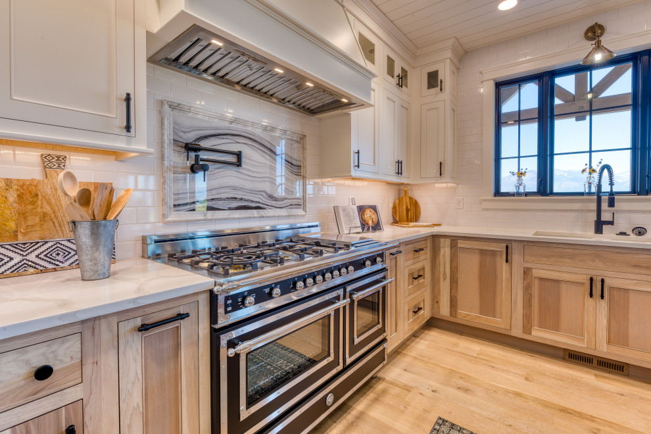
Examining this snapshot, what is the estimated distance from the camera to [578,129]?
282 centimetres

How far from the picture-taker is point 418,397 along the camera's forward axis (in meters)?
1.92

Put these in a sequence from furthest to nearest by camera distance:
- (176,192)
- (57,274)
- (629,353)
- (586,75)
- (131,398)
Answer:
(586,75)
(629,353)
(176,192)
(57,274)
(131,398)

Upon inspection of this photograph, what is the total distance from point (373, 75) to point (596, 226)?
89.2 inches

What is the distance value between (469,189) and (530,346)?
5.23 ft

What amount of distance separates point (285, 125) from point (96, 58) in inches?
49.7

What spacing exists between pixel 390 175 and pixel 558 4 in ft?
6.37

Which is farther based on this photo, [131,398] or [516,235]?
[516,235]

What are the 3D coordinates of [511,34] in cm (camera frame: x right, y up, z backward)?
(183, 180, -298)

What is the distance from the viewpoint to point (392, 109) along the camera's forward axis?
9.70 ft

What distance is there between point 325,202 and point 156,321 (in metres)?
1.79

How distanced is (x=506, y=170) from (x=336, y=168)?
1.95 meters

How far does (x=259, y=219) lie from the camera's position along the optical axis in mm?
2096

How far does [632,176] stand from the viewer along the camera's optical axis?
8.48ft

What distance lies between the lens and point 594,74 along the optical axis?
278cm

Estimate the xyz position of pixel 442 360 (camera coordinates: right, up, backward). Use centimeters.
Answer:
(92, -112, -238)

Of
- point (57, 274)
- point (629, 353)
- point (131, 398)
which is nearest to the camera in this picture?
point (131, 398)

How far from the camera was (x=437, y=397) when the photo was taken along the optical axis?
1.92 m

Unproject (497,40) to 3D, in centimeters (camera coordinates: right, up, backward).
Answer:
(176, 180, -309)

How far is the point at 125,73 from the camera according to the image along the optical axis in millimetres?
1191

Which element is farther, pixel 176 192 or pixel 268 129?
pixel 268 129

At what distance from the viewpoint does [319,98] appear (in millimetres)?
2129

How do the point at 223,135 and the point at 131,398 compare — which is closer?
the point at 131,398
